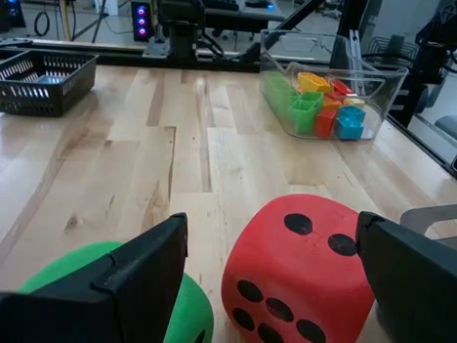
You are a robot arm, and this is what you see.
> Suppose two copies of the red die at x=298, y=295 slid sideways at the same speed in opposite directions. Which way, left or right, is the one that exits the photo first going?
Right
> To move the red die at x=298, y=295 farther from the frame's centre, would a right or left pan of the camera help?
Left
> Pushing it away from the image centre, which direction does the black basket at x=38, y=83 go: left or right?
Left
